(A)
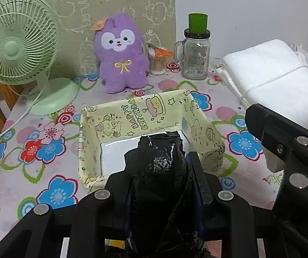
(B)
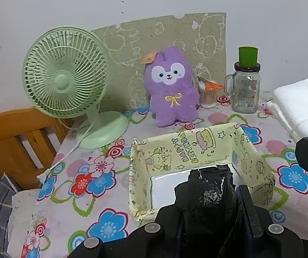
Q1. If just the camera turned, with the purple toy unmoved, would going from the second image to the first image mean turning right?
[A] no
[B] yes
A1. [B] yes

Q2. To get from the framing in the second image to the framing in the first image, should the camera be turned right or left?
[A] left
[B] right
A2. [B] right

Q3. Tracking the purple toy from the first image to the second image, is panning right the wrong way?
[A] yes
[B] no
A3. [B] no

